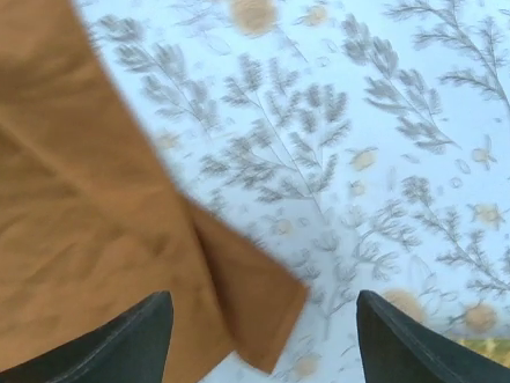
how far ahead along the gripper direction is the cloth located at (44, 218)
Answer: 12.9 centimeters
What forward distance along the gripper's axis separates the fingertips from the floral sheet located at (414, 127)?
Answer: 16.6 centimeters
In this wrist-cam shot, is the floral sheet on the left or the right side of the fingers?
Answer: right
